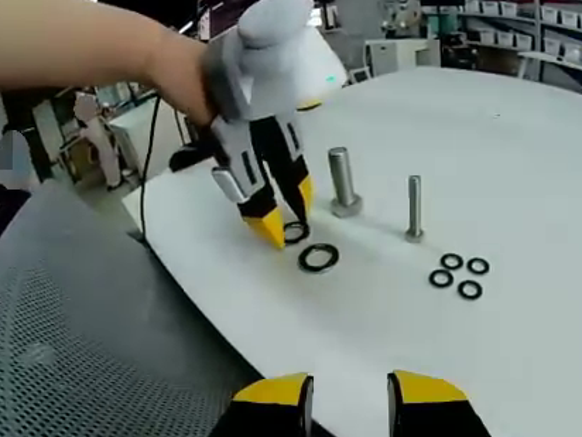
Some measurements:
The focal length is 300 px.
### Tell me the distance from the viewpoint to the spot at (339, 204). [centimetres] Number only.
28.9

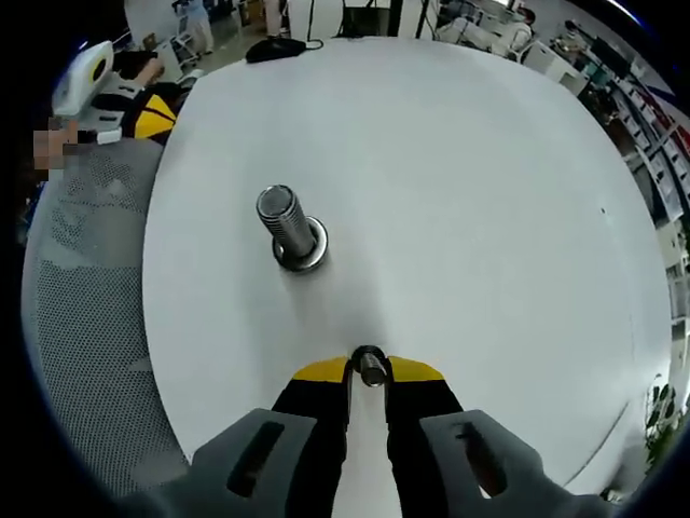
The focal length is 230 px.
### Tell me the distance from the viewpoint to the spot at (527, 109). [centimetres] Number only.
24.1

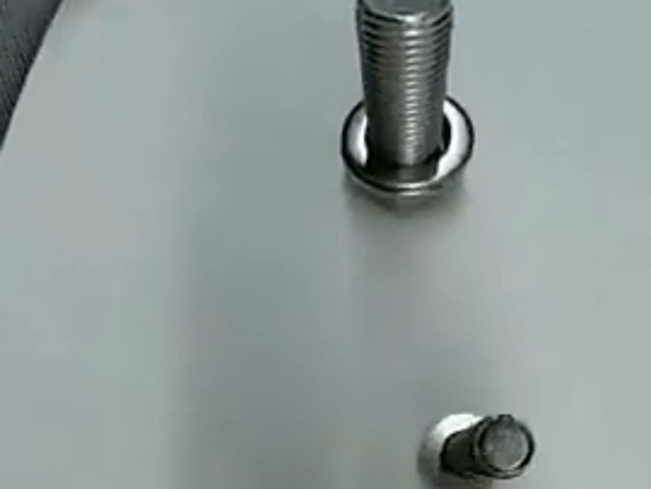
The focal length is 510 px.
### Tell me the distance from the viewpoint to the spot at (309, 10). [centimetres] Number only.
19.1

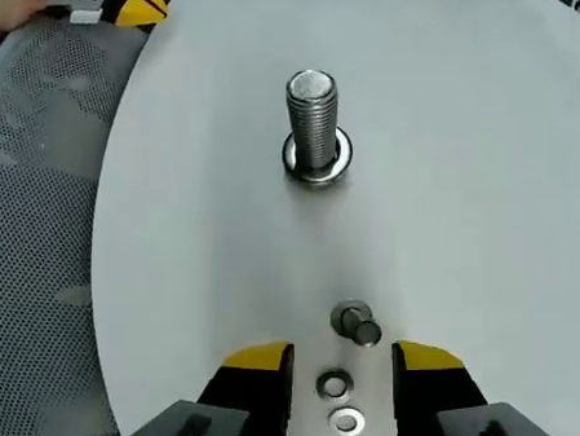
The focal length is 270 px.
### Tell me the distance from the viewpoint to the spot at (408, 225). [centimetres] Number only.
13.6

